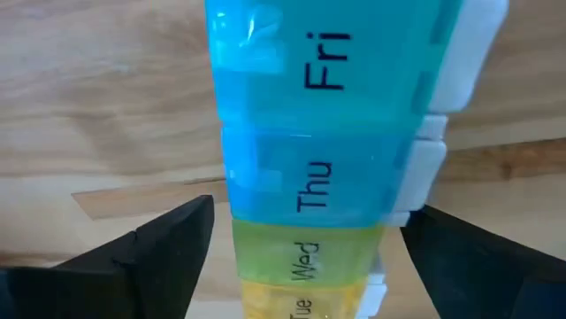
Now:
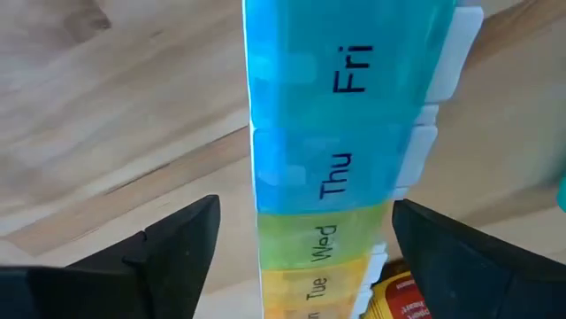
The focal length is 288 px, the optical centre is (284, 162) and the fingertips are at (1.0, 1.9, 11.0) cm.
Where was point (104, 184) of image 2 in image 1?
[188, 176]
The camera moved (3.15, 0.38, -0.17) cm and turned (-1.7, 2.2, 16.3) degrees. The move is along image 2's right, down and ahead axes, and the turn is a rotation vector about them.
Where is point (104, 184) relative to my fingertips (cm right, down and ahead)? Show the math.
Match in image 1: (188, 176)
Lens distortion: small
Without the rotation = (188, 176) rotated by (1.7, -2.2, -16.3) degrees = (183, 196)
Parallax in x = 183 - 104 = 79 px
Pixels from centre = 183 - 284 = -101 px
Depth = (focal length * move right - pixels from centre * move ahead) / parallax = (288 * 3.15 - (-101) * (-0.17)) / 79 = (907.2 - 17.17) / 79 = 890.03 / 79 = 11.3 cm
Right of the camera = (x - centre x) * depth / focal length = (104 - 284) * 11.3 / 288 = -7.1 cm
Down from the camera = (y - centre y) * depth / focal length = (184 - 162) * 11.3 / 288 = 0.9 cm
Offset = (right, down, depth) - fingertips = (-7.1, 0.9, 11.3) - (1.0, 1.9, 11.0) = (-8.1, -1.0, 0.3) cm
Would the fingertips close on that exact spot? no
